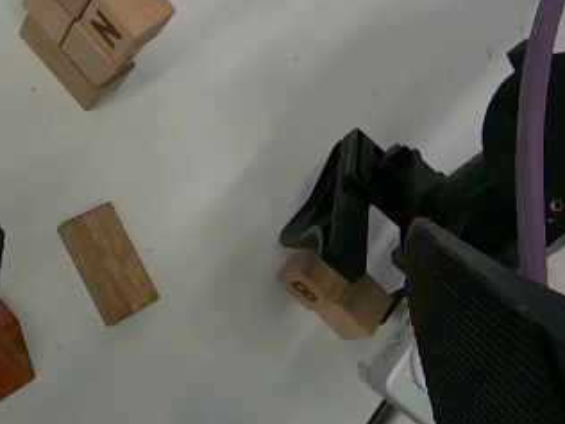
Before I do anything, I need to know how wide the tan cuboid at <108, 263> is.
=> 0.032 metres
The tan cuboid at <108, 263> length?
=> 0.059 metres
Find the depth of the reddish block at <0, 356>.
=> 0.328 metres
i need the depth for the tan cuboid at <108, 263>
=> 0.370 metres
